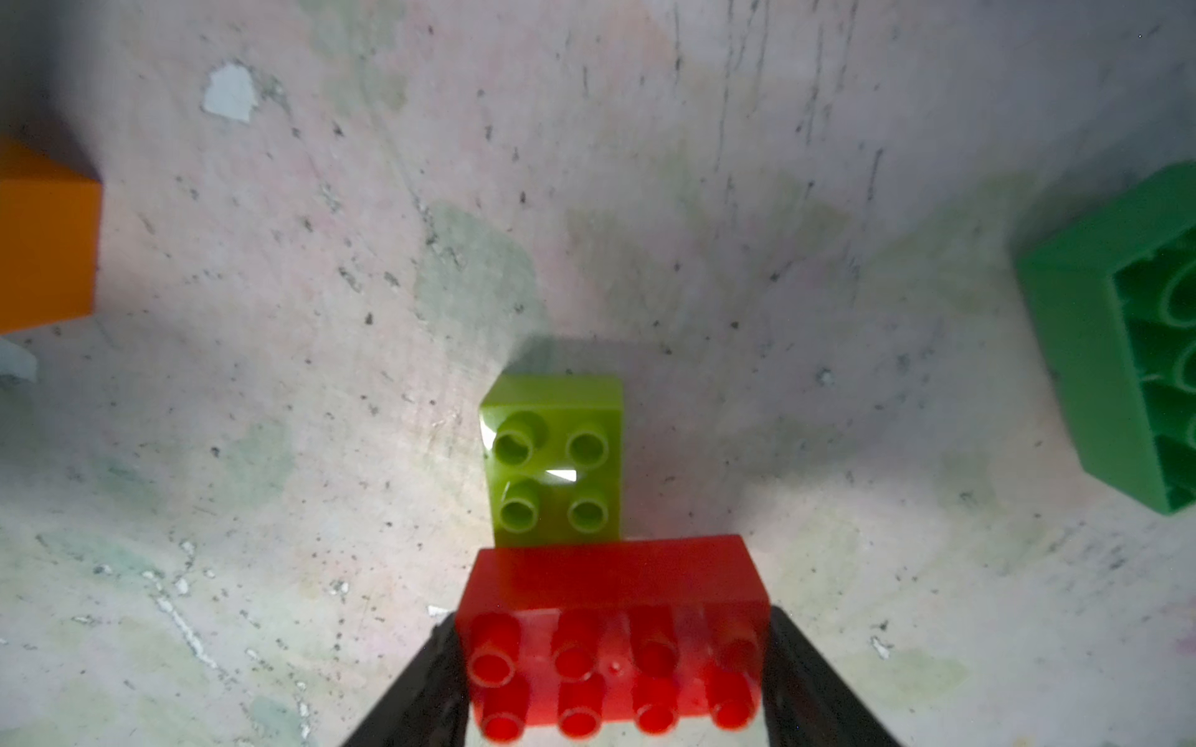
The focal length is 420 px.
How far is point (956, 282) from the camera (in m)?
0.100
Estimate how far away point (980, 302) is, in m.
0.102
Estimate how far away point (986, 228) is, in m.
0.096
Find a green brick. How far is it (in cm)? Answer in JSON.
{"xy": [550, 418], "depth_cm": 8.4}
